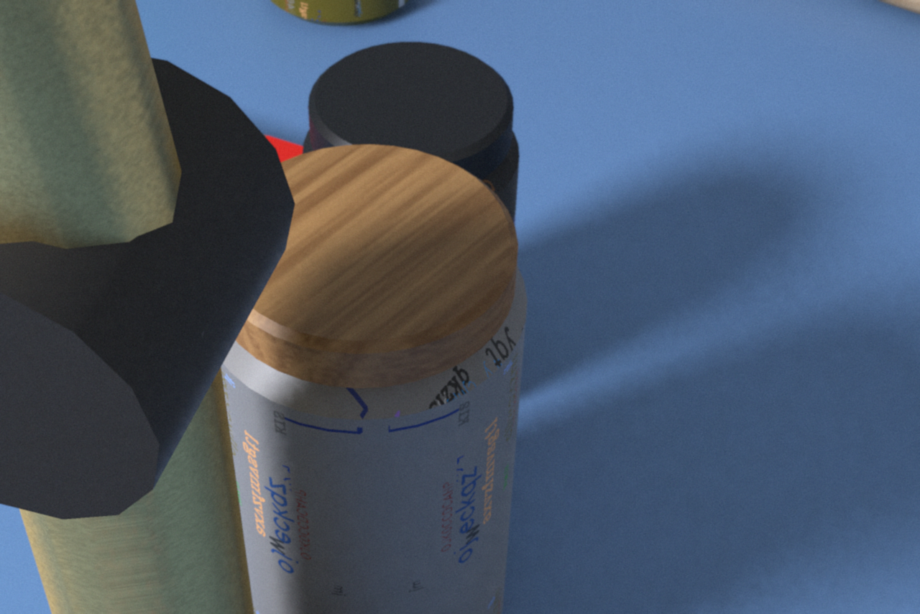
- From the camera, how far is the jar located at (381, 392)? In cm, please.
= 32.0
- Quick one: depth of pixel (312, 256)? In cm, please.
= 32.8
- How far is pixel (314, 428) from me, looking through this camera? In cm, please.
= 32.4
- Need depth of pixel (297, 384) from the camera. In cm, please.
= 32.1
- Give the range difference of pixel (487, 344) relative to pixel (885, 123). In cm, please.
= -28.3
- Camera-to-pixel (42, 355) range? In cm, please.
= 21.4
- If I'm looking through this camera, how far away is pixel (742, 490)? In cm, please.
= 47.1
